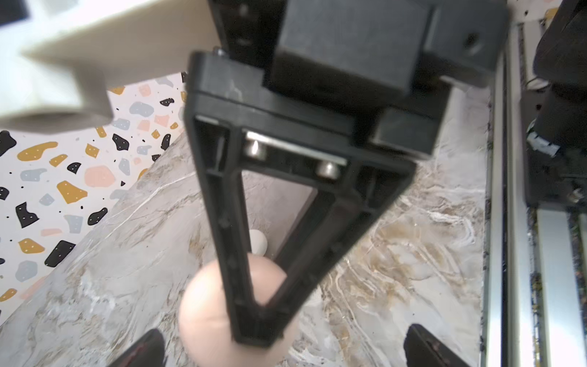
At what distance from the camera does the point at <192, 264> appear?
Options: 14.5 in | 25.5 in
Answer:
14.5 in
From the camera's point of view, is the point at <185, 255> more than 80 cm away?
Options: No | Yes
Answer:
No
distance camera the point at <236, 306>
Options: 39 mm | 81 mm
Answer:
81 mm
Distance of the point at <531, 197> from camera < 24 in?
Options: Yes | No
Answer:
Yes
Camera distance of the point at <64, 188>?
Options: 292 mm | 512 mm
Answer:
512 mm
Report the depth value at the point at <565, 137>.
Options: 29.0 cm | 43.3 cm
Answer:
29.0 cm
